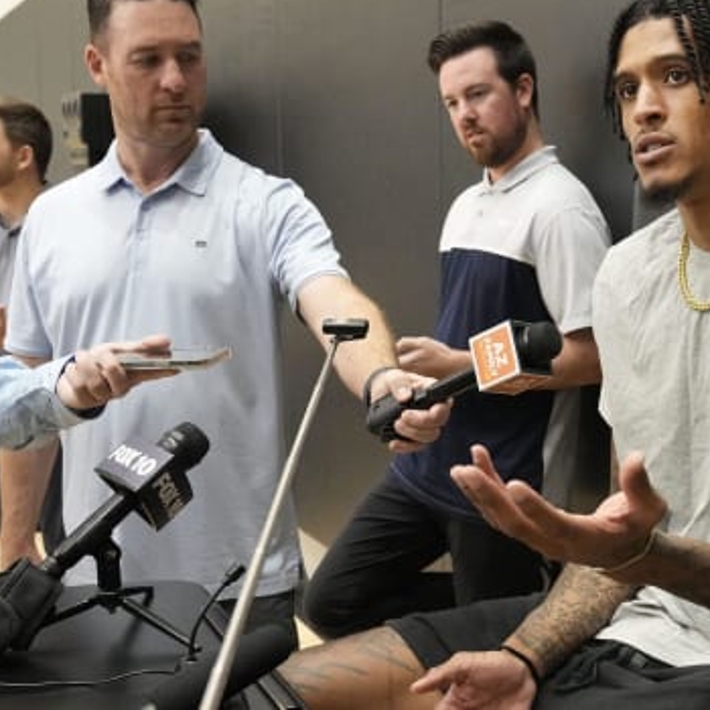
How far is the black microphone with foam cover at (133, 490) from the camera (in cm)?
93.1
